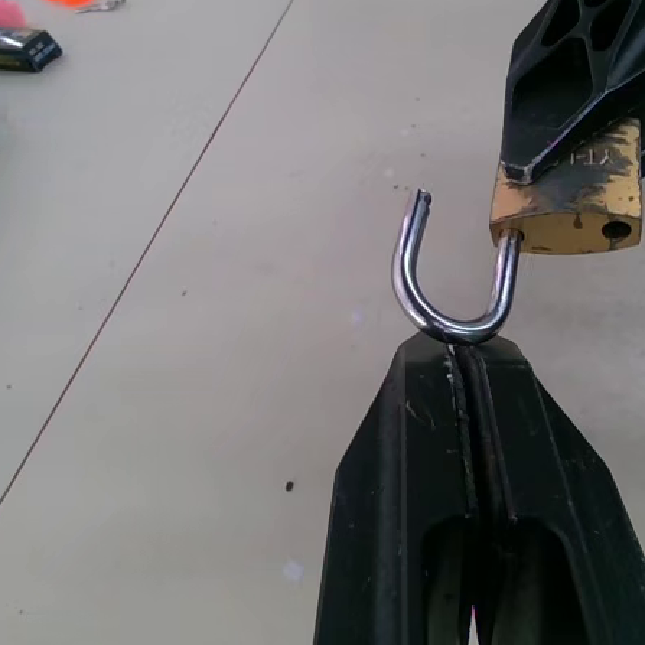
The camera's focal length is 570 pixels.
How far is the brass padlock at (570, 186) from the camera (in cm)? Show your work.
Physical size ≈ 2.4 cm
Opposite edges: (494, 189), (640, 185)
Size in the image = sqrt((640 - 494)^2 + (189 - 185)^2) = 146 px
Depth = focal length * physical size / size in the image = 570 * 2.4 / 146 = 9.4 cm
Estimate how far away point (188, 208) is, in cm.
27.5
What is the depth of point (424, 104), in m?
0.324
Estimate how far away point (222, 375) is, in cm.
21.3
